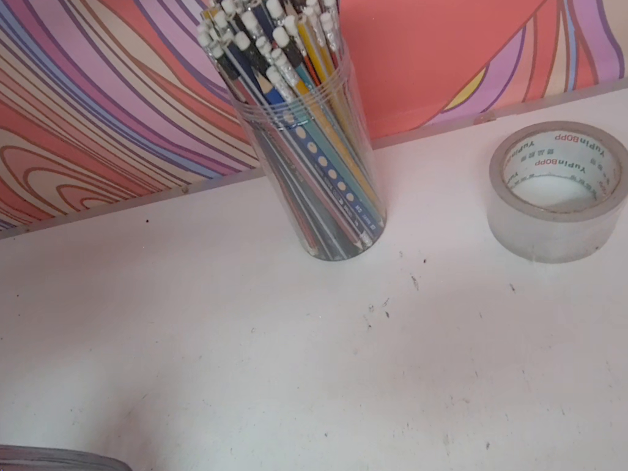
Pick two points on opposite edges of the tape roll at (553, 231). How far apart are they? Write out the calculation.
Actual size: about 10.9 cm
Edges: (557, 263), (564, 121)
Apparent size = sqrt((564 - 557)^2 + (263 - 121)^2) = 142 px
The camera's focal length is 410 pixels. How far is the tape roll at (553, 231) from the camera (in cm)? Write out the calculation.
Distance from the camera = focal length * actual size / apparent size = 410 * 10.9 / 142 = 31.5 cm
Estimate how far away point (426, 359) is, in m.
0.30
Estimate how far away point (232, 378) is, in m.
0.33
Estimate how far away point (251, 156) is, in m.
0.48
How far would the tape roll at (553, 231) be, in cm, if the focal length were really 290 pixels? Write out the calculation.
Distance from the camera = focal length * actual size / apparent size = 290 * 10.9 / 142 = 22.3 cm
